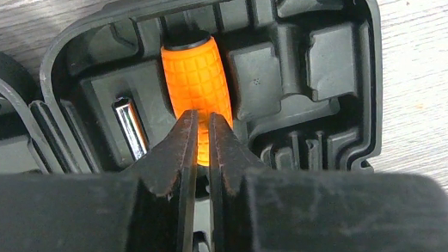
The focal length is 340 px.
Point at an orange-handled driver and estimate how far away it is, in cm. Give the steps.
Location: (191, 58)
Endpoints: (172, 105), (227, 91)
Apparent size = √((227 - 172)² + (105 - 91)²) = 57 px
Physical size ≈ 2.6 cm
Depth = focal length · physical size / apparent size = 340 · 2.6 / 57 = 15.5 cm
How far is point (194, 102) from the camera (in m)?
0.148
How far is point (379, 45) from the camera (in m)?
0.148
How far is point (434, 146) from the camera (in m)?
0.233
